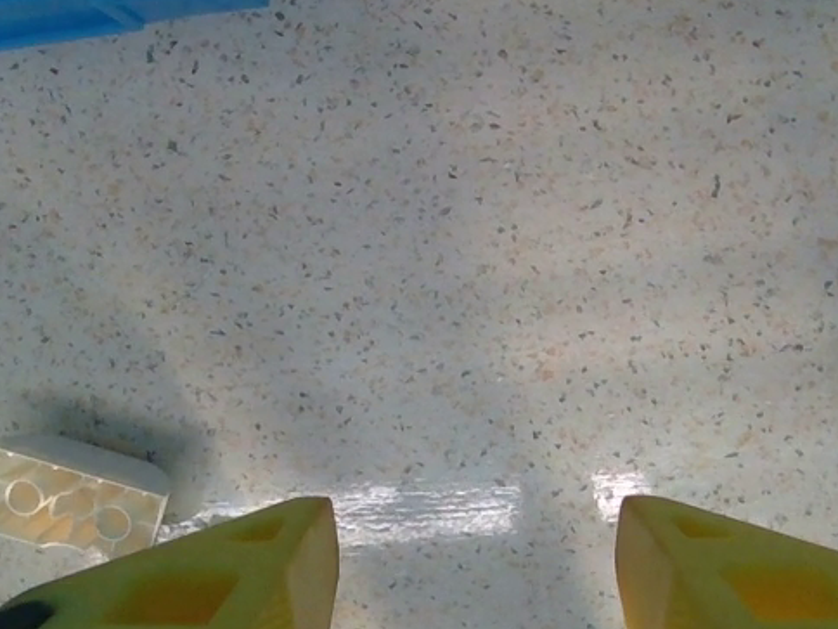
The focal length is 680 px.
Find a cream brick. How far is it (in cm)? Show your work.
Pixel: (70, 492)
Edge pixels: (60, 547), (83, 442)
Span in the image = √((83 − 60)² + (547 − 442)²) = 107 px
True span ≈ 3.6 cm
Distance from the camera = focal length × true span / span in the image = 680 × 3.6 / 107 = 22.9 cm
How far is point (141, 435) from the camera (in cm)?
25.3
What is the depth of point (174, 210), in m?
0.241
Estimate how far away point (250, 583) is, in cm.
6.7
